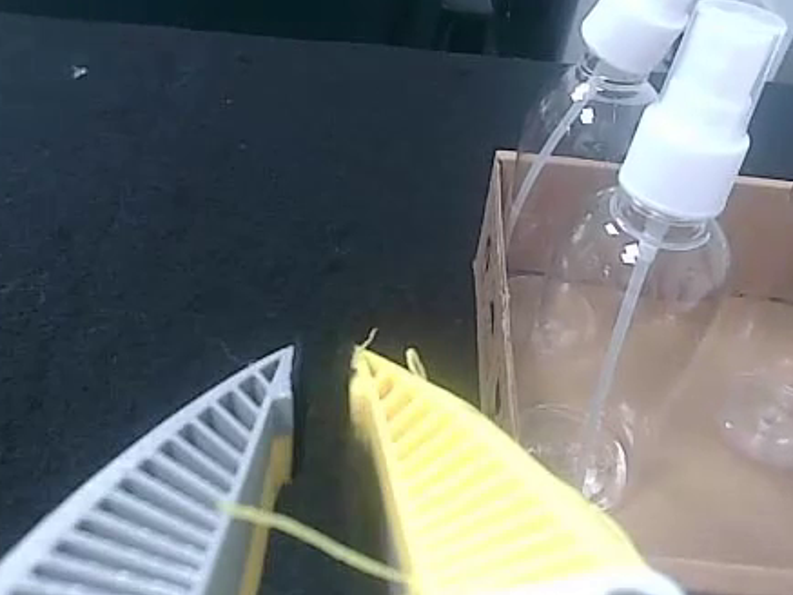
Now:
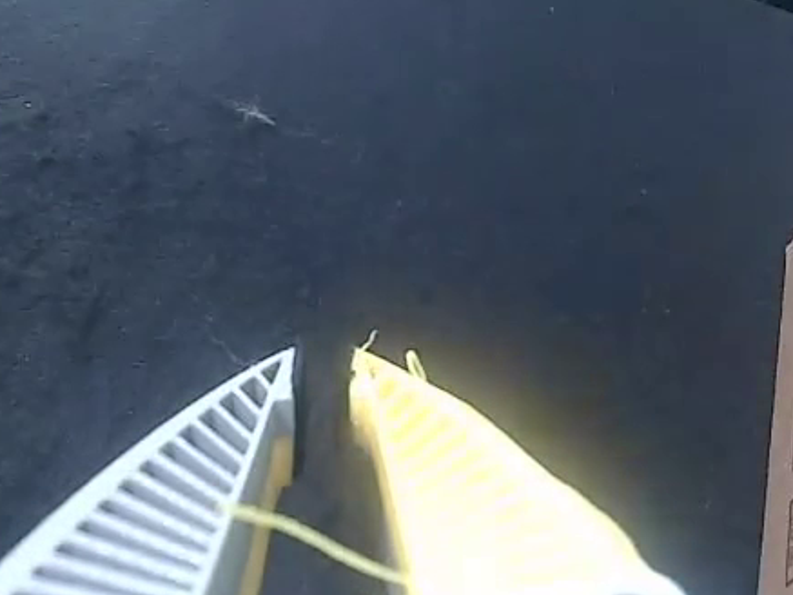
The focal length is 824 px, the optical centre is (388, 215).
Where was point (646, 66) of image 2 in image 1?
[325, 132]
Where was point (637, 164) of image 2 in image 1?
[327, 225]
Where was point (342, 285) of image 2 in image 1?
[37, 433]
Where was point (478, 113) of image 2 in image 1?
[165, 219]
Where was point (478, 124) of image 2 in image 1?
[166, 229]
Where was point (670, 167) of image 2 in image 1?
[358, 220]
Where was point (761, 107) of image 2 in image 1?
[433, 144]
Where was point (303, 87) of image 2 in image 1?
out of view
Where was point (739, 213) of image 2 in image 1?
[426, 244]
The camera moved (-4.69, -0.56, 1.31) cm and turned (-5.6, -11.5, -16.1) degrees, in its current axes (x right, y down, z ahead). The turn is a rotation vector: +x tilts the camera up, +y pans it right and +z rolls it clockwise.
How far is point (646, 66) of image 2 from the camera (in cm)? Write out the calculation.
Same point in image 1: (325, 132)
Lens distortion: small
Without the rotation = (325, 132) rotated by (5.6, 11.5, 16.1) degrees = (527, 58)
Disparity in x = 527 - 646 = -119 px
Pixels from centre = 527 - 388 = 139 px
Depth = (focal length · move right - pixels from centre · move ahead) / disparity = (824 · (-4.69) - 139 · 1.31) / (-119) = (-3864.56 - 182.09) / (-119) = -4046.65 / (-119) = 34.0 cm
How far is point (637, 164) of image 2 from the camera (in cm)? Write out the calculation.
Same point in image 1: (327, 225)
Lens distortion: small
Without the rotation = (327, 225) rotated by (5.6, 11.5, 16.1) degrees = (502, 151)
Disparity in x = 502 - 637 = -135 px
Pixels from centre = 502 - 388 = 114 px
Depth = (focal length · move right - pixels from centre · move ahead) / disparity = (824 · (-4.69) - 114 · 1.31) / (-135) = (-3864.56 - 149.34) / (-135) = -4013.9 / (-135) = 29.7 cm
